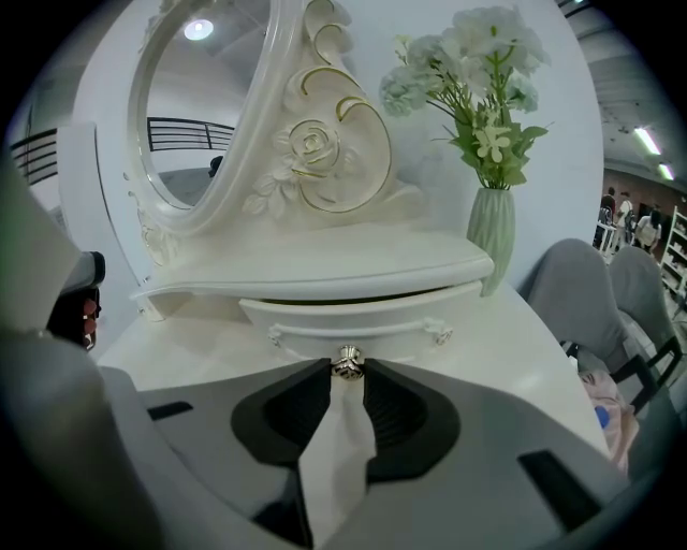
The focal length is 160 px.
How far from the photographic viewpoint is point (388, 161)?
151mm

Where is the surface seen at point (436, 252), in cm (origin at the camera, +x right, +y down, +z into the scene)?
(5.7, -1.5, 9.5)

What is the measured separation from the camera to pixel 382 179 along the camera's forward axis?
16.3cm

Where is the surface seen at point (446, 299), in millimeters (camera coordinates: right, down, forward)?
(65, 15, 96)

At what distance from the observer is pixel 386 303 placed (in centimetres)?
9.7

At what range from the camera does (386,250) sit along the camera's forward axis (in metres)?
0.109

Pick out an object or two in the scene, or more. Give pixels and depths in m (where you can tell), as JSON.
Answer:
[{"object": "grey chair", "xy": [585, 295]}, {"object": "small metal knob", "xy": [346, 362]}, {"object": "low raised shelf", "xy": [323, 270], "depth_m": 0.099}]

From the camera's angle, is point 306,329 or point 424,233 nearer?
point 306,329

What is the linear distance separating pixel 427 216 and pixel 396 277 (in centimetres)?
14.1

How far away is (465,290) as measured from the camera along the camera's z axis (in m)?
0.092

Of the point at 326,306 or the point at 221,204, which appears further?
the point at 221,204

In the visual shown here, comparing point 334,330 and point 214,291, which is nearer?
point 334,330

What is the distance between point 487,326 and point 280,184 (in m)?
0.297

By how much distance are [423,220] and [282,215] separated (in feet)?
0.608

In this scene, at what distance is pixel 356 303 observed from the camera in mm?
101

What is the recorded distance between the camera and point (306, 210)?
19.7 cm

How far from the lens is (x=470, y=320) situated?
0.151 m

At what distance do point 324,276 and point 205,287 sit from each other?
5.33 inches
